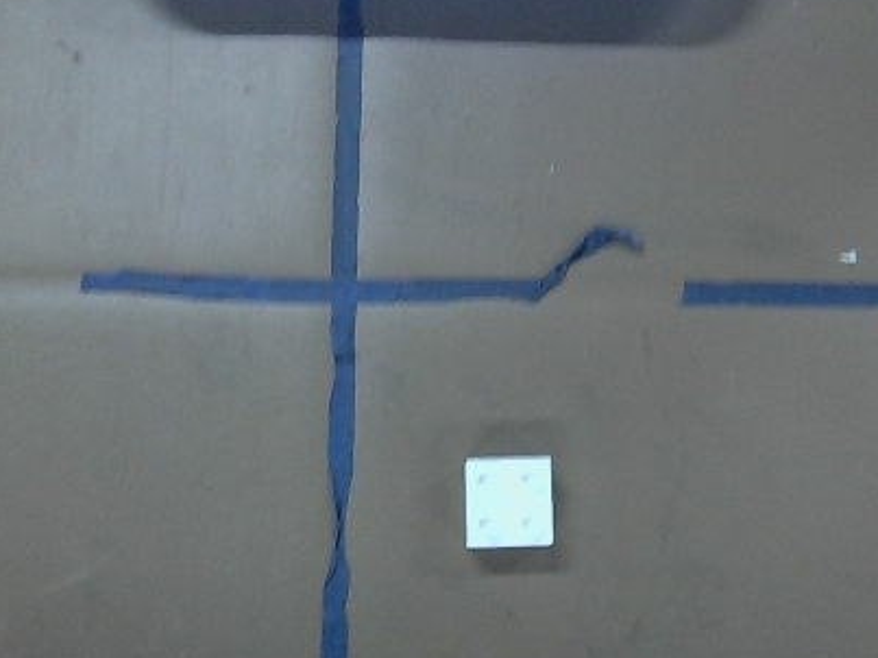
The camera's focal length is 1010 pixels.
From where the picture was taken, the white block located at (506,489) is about 37 centimetres away.
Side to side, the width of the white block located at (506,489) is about 3 centimetres.
